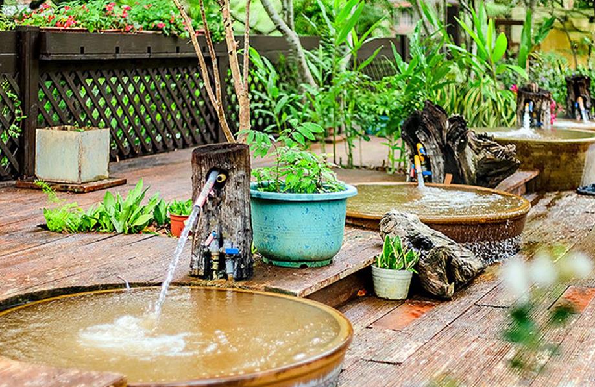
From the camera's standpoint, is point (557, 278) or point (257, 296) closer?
point (257, 296)

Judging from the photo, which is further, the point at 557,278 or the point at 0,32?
the point at 0,32

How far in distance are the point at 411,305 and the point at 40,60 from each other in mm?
3617

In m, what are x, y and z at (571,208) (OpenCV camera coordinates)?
(1.91, 0.11, 6.27)

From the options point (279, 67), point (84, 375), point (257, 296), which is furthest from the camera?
point (279, 67)

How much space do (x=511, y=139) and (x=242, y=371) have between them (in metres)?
4.78

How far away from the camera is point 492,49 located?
729cm

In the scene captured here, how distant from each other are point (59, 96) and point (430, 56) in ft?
9.32

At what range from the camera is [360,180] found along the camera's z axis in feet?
21.9

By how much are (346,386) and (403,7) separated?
10574 mm

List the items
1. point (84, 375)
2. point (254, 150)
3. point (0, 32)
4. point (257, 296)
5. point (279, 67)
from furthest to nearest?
point (279, 67) > point (0, 32) > point (254, 150) > point (257, 296) > point (84, 375)

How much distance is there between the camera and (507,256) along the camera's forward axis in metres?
4.90

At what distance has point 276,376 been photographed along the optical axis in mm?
2449

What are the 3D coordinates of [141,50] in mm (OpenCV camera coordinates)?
(-1284, -1169, 7332)

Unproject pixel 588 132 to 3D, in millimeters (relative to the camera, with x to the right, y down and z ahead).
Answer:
(2384, -503, 7349)

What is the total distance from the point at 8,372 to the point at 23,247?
184cm

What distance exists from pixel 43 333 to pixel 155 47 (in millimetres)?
4996

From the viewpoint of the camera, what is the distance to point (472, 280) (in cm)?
439

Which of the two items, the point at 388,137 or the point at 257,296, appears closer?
the point at 257,296

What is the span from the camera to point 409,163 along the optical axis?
605cm

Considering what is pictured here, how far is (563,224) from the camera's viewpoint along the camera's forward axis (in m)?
5.76

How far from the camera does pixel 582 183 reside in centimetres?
696

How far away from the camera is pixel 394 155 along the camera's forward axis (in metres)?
8.31
